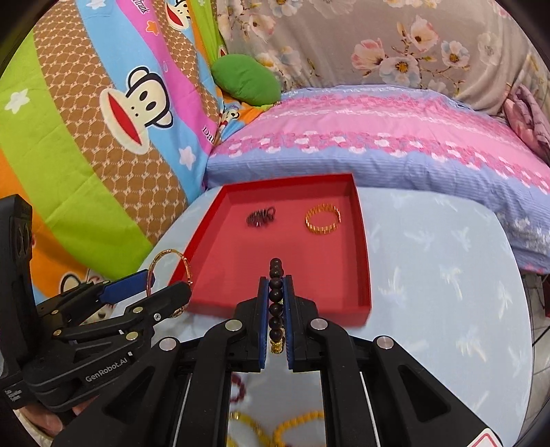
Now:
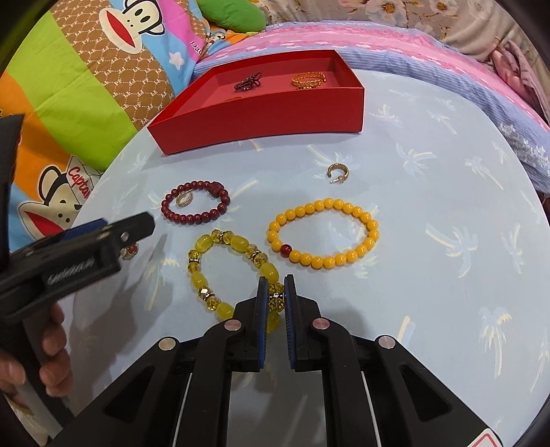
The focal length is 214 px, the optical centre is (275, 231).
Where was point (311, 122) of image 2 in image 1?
hidden
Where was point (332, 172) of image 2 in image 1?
hidden
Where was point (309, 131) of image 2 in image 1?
hidden
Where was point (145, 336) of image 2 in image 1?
out of view
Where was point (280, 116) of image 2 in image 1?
hidden
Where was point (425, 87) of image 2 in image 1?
[443, 210]
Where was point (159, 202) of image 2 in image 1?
hidden
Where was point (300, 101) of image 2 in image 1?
hidden
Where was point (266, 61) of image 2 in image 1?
[279, 185]
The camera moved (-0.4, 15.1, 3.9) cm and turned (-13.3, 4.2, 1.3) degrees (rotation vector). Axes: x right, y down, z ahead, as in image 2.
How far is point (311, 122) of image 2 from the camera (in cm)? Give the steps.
Same point in image 1: hidden, so can't triangulate
Depth ≈ 18.8 cm
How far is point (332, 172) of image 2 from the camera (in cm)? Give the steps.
Same point in image 1: hidden, so can't triangulate
Depth ≈ 16.9 cm
